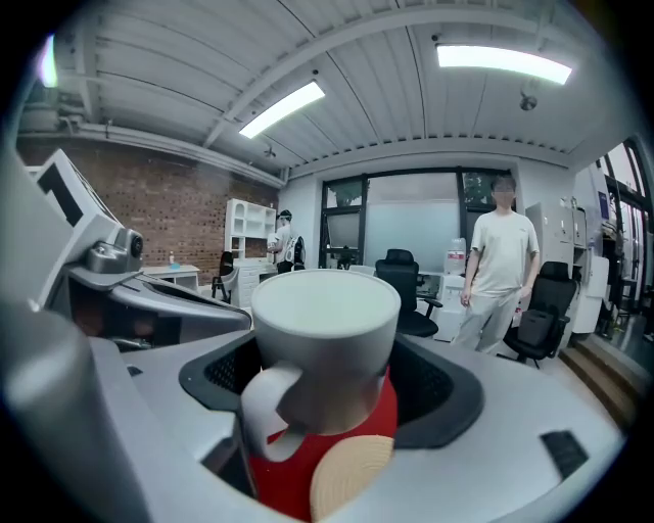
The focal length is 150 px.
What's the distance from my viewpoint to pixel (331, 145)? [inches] 91.1 inches
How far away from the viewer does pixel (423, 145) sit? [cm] 179.7 centimeters
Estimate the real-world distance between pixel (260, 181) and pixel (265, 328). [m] 3.630 meters
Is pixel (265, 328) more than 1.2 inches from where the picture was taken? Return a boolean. True
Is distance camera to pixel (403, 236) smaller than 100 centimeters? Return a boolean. False
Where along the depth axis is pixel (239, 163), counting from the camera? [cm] 224.8 centimeters
